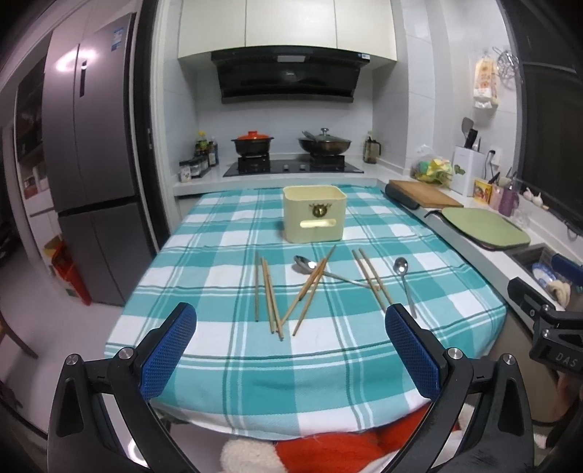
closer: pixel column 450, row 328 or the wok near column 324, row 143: pixel column 450, row 328
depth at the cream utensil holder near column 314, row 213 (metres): 0.565
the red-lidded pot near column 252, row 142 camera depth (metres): 1.138
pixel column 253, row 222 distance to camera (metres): 0.725
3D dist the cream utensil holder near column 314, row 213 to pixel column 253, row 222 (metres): 0.241
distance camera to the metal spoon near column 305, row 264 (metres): 0.486
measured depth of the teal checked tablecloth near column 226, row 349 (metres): 0.313
